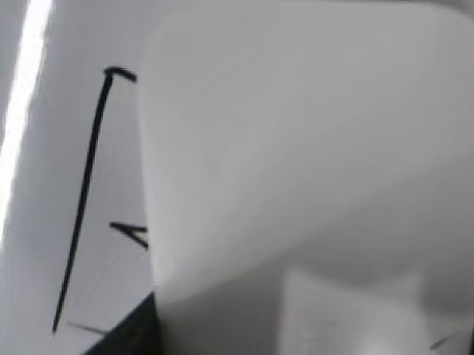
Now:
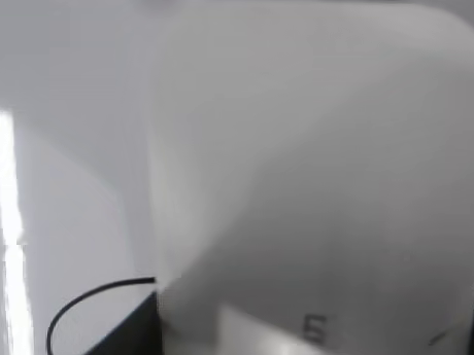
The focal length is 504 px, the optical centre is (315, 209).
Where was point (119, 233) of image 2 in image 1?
out of view
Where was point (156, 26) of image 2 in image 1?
out of view
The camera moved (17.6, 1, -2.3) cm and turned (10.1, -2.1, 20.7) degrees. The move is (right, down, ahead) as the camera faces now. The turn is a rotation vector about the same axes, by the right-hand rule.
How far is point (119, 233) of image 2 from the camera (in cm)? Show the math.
In image 1: out of view, so can't triangulate
Estimated depth ≈ 16.0 cm
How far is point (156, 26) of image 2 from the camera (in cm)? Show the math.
In image 1: out of view, so can't triangulate
Estimated depth ≈ 14.4 cm
